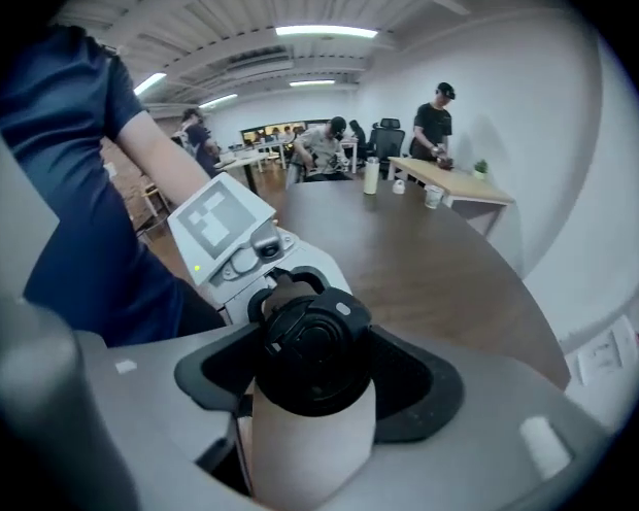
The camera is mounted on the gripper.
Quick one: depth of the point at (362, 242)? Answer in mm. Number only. 451
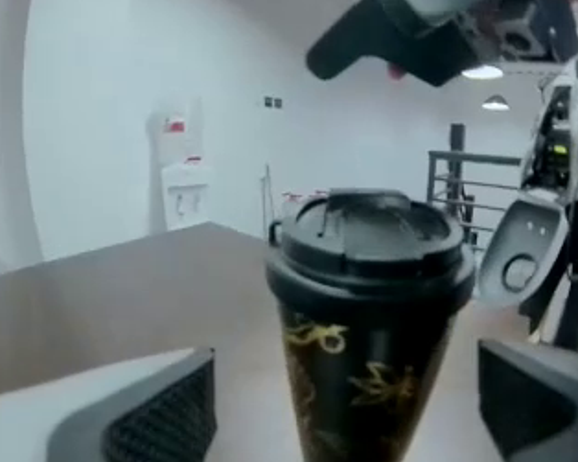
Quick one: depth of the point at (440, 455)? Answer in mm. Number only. 158
